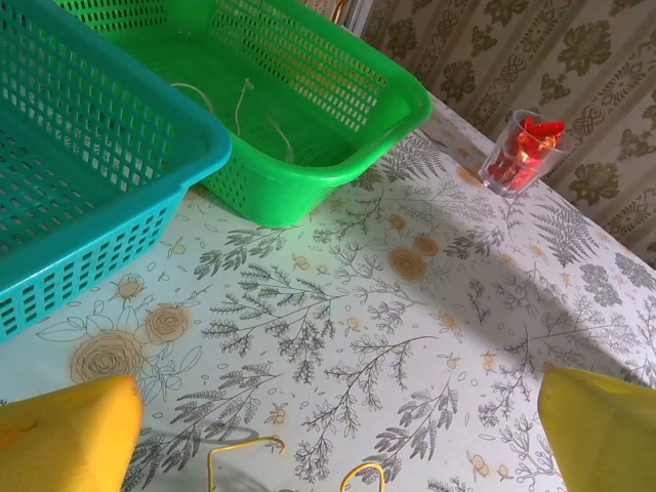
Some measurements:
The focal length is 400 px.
For the tool tip to get to the teal basket @ x=106, y=148, move it seventeen centimetres to the left, one centimetre up and twenty-three centimetres forward.
To be level with the floral table cover @ x=385, y=330, the gripper must still advance twenty centimetres.
For the tool tip to get to the green basket @ x=324, y=105, move it one centimetre to the left, one centimetre up and forty-four centimetres forward.
Measured against the claw, the floral table cover @ x=385, y=330 lies right.
